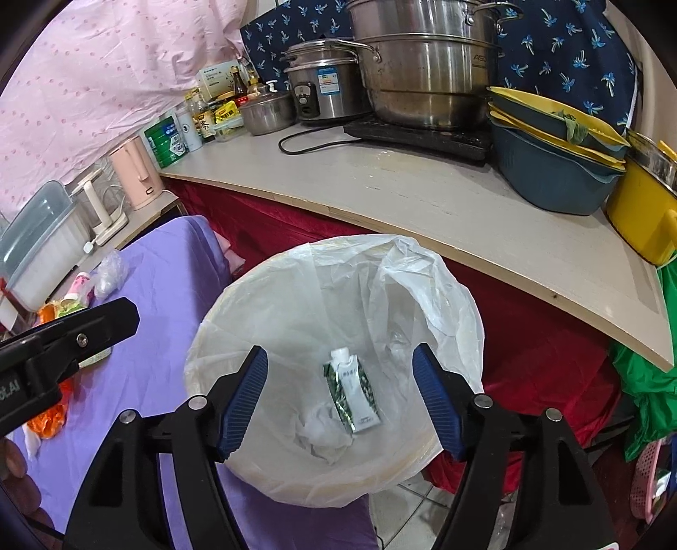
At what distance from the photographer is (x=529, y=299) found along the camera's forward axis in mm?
213

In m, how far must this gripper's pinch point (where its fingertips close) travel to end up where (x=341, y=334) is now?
0.250

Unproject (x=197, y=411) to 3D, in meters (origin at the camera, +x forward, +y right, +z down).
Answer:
(0.067, -0.045, 0.040)

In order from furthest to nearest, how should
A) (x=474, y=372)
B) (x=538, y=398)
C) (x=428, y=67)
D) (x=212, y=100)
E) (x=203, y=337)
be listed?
(x=212, y=100)
(x=538, y=398)
(x=428, y=67)
(x=203, y=337)
(x=474, y=372)

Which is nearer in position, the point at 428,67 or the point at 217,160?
the point at 428,67

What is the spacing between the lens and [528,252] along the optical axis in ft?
0.733

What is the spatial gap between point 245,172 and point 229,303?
0.337 m

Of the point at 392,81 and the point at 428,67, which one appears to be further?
the point at 392,81

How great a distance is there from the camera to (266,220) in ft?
2.001

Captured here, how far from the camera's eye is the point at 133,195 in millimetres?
650

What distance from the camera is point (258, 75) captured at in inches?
34.75

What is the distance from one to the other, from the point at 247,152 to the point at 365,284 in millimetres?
519

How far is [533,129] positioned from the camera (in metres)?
0.200

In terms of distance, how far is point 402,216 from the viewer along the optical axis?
28.6cm

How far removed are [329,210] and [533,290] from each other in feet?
0.838

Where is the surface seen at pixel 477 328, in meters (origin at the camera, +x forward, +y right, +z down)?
(0.185, 0.109, 0.034)

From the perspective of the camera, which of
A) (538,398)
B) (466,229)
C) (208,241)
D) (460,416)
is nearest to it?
(460,416)

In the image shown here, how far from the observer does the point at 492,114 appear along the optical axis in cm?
25.5

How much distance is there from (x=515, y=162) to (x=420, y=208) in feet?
0.532

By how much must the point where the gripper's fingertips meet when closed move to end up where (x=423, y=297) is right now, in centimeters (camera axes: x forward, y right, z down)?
(9.2, 7.1, -2.5)

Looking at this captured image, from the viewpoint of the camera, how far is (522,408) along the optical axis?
41.3 centimetres

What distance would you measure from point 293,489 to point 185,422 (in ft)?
0.368

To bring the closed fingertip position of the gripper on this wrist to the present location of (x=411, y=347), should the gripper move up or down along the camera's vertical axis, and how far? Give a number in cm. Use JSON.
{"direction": "down", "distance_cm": 3.9}

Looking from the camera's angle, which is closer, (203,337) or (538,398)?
(203,337)

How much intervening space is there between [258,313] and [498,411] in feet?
0.896

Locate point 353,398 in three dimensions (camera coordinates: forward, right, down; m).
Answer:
(0.364, 0.020, 0.170)

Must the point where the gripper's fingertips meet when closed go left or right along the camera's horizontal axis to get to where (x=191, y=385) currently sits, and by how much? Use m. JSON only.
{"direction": "left", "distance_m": 0.128}
